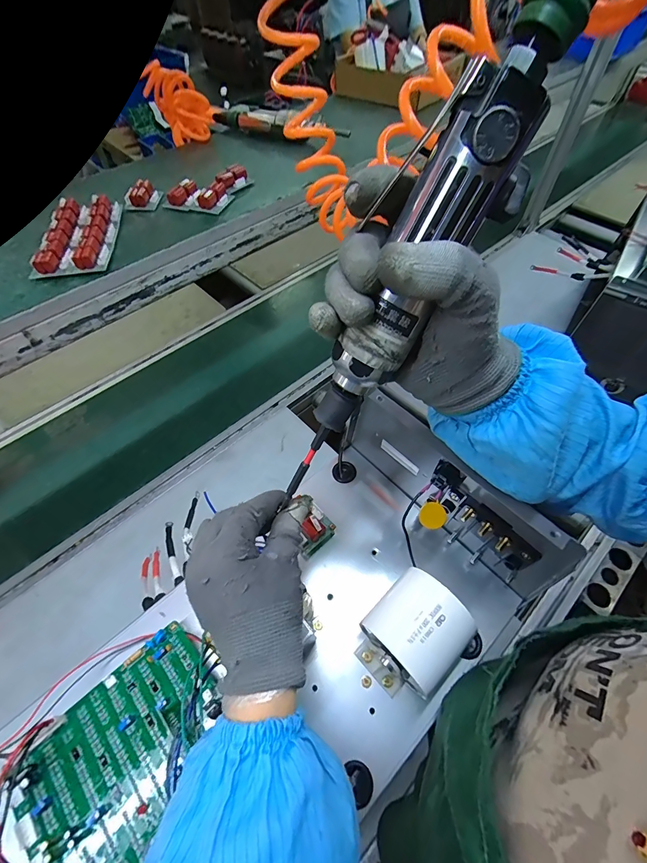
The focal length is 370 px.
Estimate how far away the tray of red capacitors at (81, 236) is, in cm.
48.7
